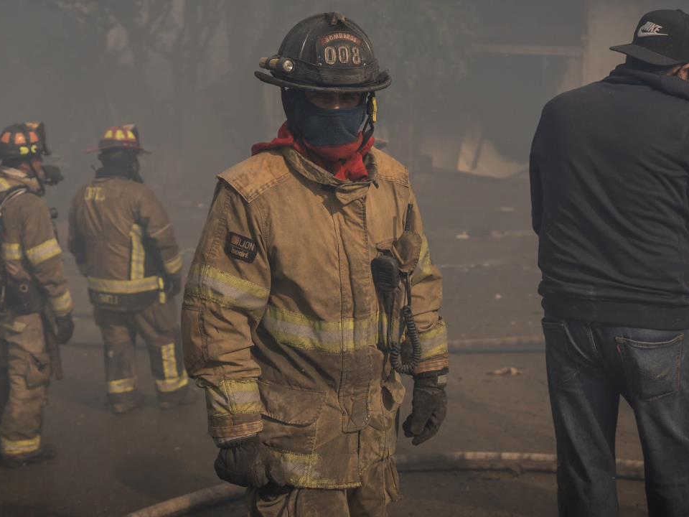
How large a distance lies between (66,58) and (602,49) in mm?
16005

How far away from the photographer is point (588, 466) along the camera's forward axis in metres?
3.20

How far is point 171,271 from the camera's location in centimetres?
684

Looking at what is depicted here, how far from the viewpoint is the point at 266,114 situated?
19257mm

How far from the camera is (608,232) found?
3.09 meters

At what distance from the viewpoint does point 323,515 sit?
2718mm

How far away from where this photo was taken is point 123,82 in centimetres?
2579

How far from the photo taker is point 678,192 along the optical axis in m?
3.04

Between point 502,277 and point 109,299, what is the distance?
726cm

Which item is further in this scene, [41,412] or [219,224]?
[41,412]

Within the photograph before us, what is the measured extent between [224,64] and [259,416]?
83.7 feet

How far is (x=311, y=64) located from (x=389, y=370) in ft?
3.70

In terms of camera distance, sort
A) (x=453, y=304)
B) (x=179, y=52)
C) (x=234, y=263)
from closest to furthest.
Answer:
(x=234, y=263), (x=453, y=304), (x=179, y=52)

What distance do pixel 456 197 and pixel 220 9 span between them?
33.0ft

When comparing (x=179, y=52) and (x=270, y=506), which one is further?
(x=179, y=52)

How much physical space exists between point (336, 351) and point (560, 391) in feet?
3.52

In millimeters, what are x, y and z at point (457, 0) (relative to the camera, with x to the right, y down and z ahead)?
(2585, -5910, 18275)

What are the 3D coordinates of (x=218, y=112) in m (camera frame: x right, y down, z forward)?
(-3.54, -4.10, 22.15)

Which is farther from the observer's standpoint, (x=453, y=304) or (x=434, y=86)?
(x=434, y=86)

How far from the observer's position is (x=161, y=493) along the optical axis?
5106 millimetres

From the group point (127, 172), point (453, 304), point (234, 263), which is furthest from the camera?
point (453, 304)

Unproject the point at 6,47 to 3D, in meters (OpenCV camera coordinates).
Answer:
(-11.72, -7.29, 27.07)

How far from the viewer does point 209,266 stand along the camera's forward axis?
263 centimetres
